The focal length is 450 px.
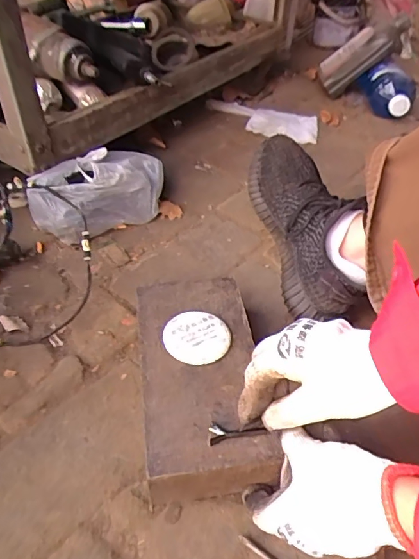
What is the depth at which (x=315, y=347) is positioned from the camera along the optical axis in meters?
0.338

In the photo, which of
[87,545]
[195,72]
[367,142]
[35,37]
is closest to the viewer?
[87,545]

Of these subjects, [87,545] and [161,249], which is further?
[161,249]

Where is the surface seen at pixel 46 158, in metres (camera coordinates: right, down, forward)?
(-0.216, -0.160, 0.594)

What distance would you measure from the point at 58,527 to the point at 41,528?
0.048 feet

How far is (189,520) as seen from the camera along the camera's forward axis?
0.396 meters

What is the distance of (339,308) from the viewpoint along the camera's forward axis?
1.716 feet

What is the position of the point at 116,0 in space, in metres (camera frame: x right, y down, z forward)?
(-0.238, -0.711, 1.148)

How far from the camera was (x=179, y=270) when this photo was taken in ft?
2.040

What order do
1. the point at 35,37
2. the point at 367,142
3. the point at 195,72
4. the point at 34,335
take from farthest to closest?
the point at 367,142 > the point at 195,72 > the point at 35,37 > the point at 34,335

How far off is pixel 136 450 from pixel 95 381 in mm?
91

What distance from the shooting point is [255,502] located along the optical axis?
1.251 ft

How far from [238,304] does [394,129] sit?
28.61 inches

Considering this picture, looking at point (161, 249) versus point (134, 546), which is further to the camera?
point (161, 249)

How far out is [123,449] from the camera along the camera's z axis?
17.33 inches

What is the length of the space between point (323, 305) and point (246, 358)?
129mm

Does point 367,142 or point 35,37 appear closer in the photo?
point 35,37

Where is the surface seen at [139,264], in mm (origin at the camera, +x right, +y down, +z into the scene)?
(-98, -21, 630)

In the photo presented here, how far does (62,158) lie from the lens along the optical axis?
61.9 centimetres

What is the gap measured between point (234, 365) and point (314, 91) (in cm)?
89.5

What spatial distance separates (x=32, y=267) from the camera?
0.610 m

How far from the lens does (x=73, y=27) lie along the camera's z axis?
67.6cm

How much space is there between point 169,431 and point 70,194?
35.1cm
